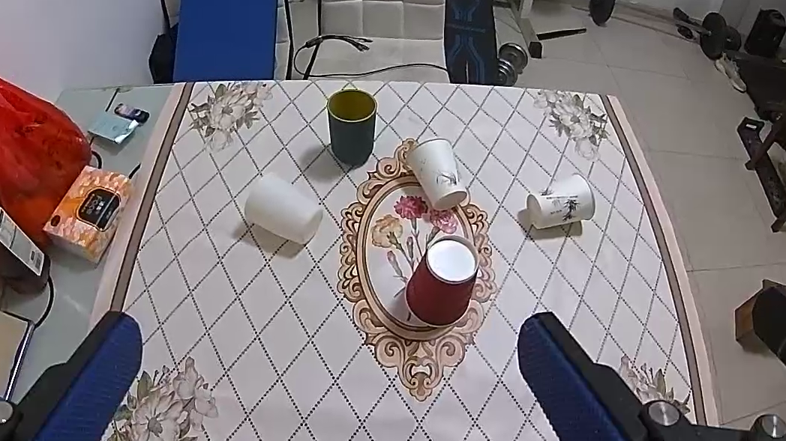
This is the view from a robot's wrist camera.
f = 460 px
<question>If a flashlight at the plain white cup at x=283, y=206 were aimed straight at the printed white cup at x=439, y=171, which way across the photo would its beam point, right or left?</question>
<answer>Right.</answer>
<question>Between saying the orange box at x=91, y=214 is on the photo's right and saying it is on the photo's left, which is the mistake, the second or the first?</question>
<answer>The first.</answer>
